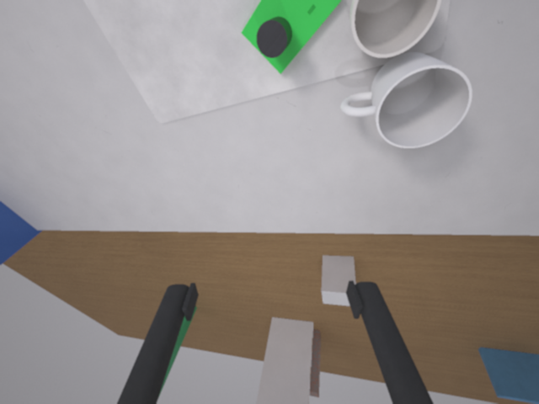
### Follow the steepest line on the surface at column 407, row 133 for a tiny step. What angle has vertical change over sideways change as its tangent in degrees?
88°.

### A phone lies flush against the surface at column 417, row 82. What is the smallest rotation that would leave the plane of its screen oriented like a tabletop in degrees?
0°.

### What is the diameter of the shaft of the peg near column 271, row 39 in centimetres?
3 centimetres.

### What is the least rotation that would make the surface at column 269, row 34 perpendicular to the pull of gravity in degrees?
0°.

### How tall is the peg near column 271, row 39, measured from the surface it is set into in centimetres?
4 centimetres.

